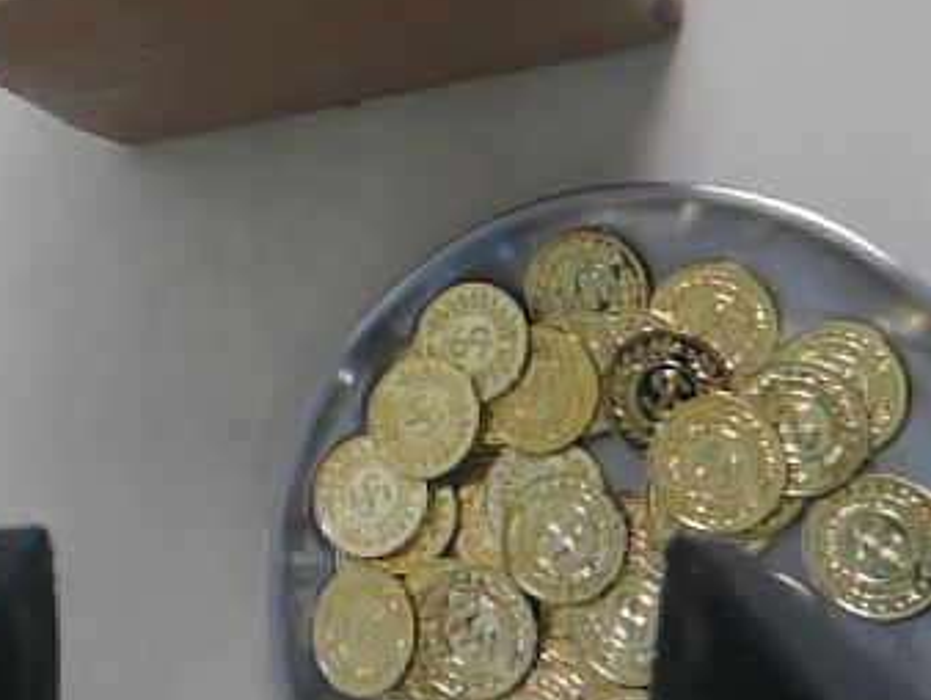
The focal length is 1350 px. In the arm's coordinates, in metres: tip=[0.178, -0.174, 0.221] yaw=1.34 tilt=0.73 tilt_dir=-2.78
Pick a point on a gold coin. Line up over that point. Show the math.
Gold coin: at (885, 549)
Where the gripper would land: (806, 605)
Offset right in the picture ≈ 0.020 m
Offset up in the picture ≈ 0.013 m
Picture right, in the arm's axes = (cos(yaw), sin(yaw)) = (cos(1.34), sin(1.34)) = (0.229, 0.973)
Picture up, in the arm's axes = (-sin(yaw), cos(yaw)) = (-0.973, 0.229)
Move = offset right · picture right + offset up · picture up = 0.020 · (0.229, 0.973) + 0.013 · (-0.973, 0.229) = (-0.008, 0.022) m
Target = tip + move = (0.178, -0.174) + (-0.008, 0.022) = (0.170, -0.152) m
Length of the move = √((-0.008)² + 0.022²) = 0.023 m
Already lined up (within 0.02 m)? 0.023 ≥ 0.02, so no
